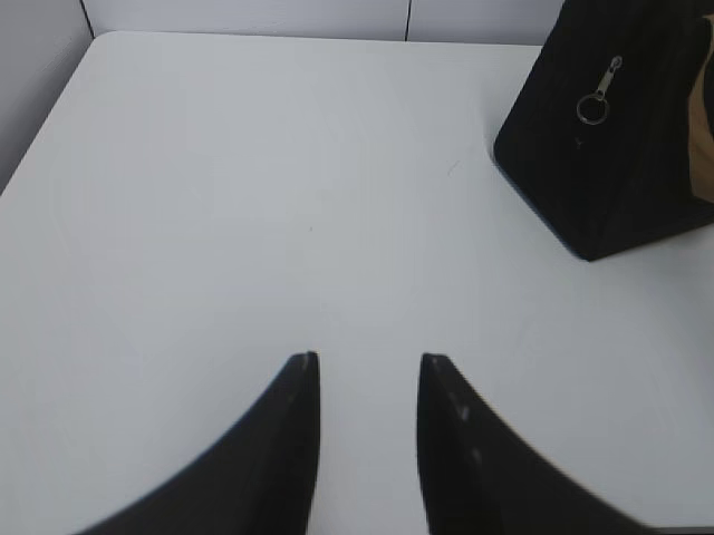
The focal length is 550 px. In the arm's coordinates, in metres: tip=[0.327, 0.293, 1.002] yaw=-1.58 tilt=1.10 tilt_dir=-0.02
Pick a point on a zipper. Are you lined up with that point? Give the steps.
Zipper: at (602, 88)
Spot straight below the gripper: below the image
Error right in the image ≈ 0.183 m
Error up in the image ≈ 0.320 m
Image right, in the arm's axes = (cos(yaw), sin(yaw)) = (cos(-1.58), sin(-1.58)) = (-0.009, -1.000)
Image up, in the arm's axes = (-sin(yaw), cos(yaw)) = (1.000, -0.009)
Move = error right × image right + error up × image up = 0.183 × (-0.009, -1.000) + 0.320 × (1.000, -0.009) = (0.318, -0.186) m
Goal = tip + move = (0.327, 0.293) + (0.318, -0.186) = (0.645, 0.107) m
Length of the move = √(0.318² + (-0.186)²) = 0.368 m
Lined up (within 0.02 m)? 0.368 ≥ 0.02, so no
